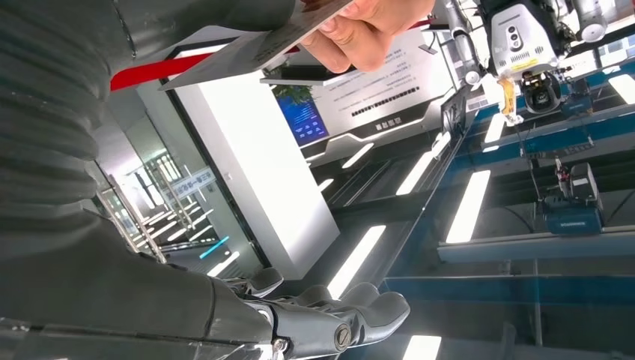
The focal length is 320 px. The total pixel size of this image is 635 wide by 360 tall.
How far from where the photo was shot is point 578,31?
1552mm

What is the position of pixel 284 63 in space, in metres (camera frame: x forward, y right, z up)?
(1.366, -0.134, 0.513)

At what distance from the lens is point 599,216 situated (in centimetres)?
169.0

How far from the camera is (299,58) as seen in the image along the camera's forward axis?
133.5 cm

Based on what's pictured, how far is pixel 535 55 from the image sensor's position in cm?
158.0

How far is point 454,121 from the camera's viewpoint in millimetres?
4355

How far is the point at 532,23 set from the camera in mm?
1533

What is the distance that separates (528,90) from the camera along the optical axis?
1795 mm

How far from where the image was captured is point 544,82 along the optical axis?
1.730 meters

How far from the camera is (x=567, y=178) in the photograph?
69.43 inches
